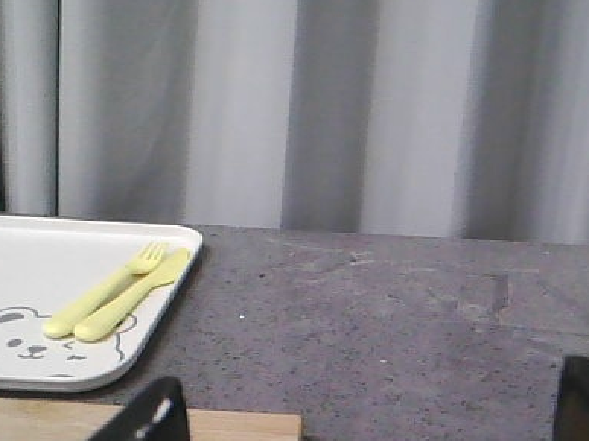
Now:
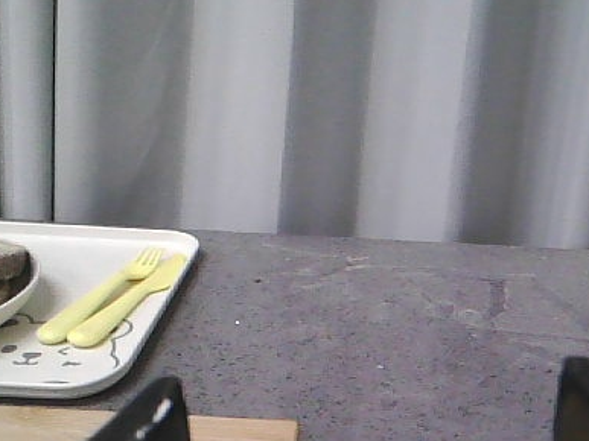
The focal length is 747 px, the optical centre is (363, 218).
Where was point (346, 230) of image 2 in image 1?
[350, 226]
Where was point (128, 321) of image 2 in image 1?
[133, 315]
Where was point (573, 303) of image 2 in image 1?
[576, 299]
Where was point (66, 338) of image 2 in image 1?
[71, 332]
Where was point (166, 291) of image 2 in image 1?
[170, 285]
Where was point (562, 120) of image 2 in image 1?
[566, 116]
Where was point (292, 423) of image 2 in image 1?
[297, 417]
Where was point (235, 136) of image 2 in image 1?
[239, 131]
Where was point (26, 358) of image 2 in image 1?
[31, 351]
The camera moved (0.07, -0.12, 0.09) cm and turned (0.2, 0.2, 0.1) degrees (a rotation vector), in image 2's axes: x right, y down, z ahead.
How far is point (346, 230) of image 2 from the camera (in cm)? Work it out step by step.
In image 1: (350, 226)
Lens distortion: small
Corrected for the turn = (350, 226) rotated by (-0.2, -0.2, -0.1) degrees = (347, 229)
Shift in x = 347 - 346 = 1 px, too small to triangulate
Depth by eye ≈ 78.0 cm
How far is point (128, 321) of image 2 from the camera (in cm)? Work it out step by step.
In image 1: (133, 315)
Lens distortion: small
Corrected for the turn = (133, 315) rotated by (-0.2, -0.2, -0.1) degrees = (130, 318)
Shift in y = 318 - 321 = -3 px, too small to triangulate
Depth by eye ≈ 53.8 cm
